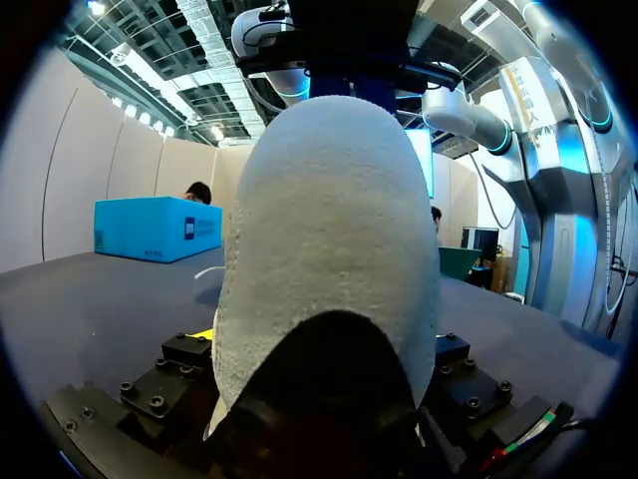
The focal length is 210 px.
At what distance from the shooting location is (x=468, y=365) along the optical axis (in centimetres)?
6.7

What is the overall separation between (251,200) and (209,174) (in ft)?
9.25

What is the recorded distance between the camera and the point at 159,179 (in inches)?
75.10

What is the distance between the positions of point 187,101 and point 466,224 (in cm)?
625.3

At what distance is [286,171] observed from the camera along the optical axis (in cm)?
6.2

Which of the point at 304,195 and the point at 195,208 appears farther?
the point at 195,208

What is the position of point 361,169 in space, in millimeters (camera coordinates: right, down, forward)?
(14, -23, 62)

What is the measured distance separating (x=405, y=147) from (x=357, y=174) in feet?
0.08

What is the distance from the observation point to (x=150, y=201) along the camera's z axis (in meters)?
0.34

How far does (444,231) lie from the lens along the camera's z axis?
2152mm

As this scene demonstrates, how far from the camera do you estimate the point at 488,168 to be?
0.47 m

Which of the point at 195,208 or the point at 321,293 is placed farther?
the point at 195,208

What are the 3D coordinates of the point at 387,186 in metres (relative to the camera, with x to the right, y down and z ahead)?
(0.022, -0.018, 0.062)

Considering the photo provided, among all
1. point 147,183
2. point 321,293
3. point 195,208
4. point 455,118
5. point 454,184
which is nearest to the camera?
point 321,293

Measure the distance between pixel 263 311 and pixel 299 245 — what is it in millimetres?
22

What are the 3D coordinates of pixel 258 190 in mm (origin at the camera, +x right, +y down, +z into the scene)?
(-18, -17, 63)

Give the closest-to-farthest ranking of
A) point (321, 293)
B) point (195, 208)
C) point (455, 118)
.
1. point (321, 293)
2. point (455, 118)
3. point (195, 208)

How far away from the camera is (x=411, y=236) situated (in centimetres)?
6.0

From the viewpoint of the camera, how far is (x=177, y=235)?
401 mm

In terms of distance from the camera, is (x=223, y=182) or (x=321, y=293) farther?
(x=223, y=182)

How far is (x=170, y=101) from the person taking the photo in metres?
3.25

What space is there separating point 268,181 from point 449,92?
54.2cm

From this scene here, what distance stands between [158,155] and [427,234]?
2.79 meters
